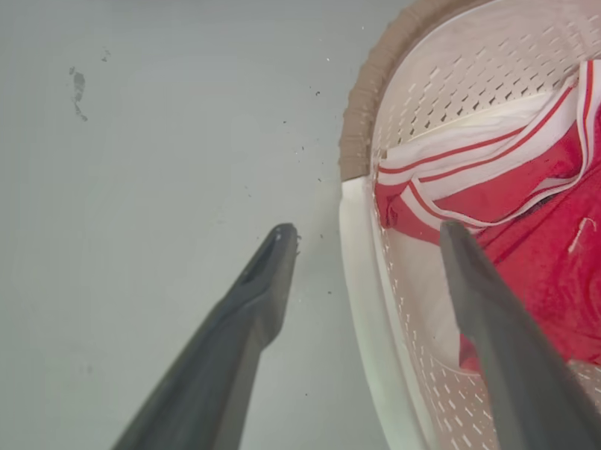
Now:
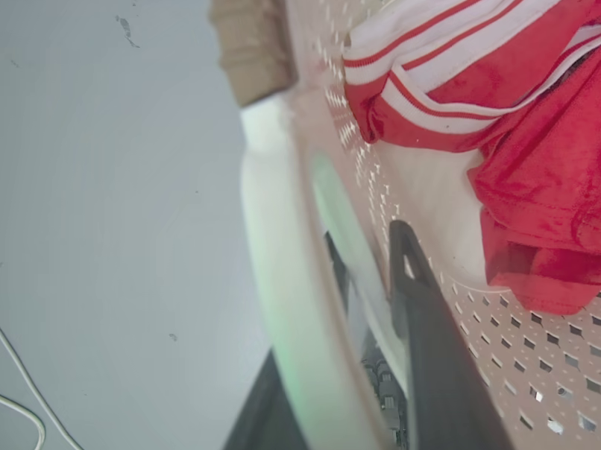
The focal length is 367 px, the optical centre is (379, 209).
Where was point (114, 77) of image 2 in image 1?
[26, 157]
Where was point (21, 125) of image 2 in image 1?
out of view
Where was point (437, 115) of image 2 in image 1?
moved
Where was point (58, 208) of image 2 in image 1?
out of view
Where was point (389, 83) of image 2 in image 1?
moved
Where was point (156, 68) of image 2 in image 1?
[94, 159]
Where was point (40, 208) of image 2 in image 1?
out of view
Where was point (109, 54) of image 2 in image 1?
[33, 122]
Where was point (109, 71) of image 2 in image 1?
[22, 146]
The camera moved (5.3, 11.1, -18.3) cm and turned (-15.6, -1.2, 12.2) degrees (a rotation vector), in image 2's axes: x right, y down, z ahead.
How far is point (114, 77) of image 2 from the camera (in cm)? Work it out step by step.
In image 1: (26, 157)
Lens distortion: too large to triangulate
Depth by eye ≈ 45.2 cm
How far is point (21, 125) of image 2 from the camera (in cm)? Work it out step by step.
In image 1: out of view, so can't triangulate
Depth by eye ≈ 46.5 cm
